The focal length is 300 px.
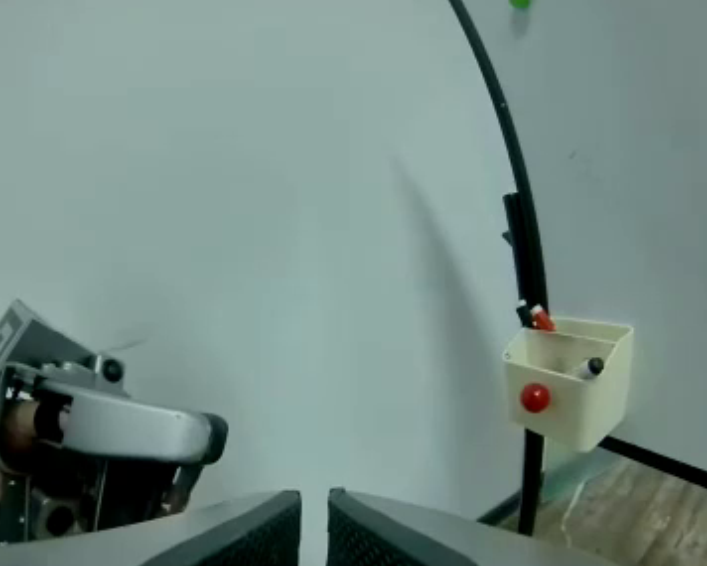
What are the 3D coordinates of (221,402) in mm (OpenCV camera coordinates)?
(-294, 261, 591)

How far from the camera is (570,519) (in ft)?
2.905

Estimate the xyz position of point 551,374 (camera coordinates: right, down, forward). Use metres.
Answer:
(0.197, 0.082, 0.264)

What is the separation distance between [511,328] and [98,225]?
1.204 metres

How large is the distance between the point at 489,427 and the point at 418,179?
830 millimetres

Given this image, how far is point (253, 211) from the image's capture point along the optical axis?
2.160ft

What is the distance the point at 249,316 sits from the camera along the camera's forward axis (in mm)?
635

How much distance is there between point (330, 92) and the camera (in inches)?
29.95

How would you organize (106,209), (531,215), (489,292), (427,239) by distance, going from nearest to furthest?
(531,215) → (106,209) → (427,239) → (489,292)

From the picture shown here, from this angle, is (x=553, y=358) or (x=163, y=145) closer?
(x=553, y=358)

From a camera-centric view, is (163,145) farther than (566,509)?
No

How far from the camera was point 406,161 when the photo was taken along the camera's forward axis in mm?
834

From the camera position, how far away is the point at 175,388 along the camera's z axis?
1.816 ft

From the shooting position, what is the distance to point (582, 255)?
0.313m

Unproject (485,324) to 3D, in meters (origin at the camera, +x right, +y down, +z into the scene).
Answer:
(0.420, 0.122, 0.919)

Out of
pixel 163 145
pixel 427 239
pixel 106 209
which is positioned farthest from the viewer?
pixel 427 239

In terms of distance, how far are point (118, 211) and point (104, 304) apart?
20.5cm

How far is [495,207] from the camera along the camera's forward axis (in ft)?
3.177

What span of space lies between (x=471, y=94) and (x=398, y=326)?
85.4cm

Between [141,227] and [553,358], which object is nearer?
[553,358]

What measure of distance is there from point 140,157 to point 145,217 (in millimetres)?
143

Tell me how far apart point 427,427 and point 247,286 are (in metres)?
0.645

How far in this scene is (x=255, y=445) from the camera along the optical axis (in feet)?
2.005
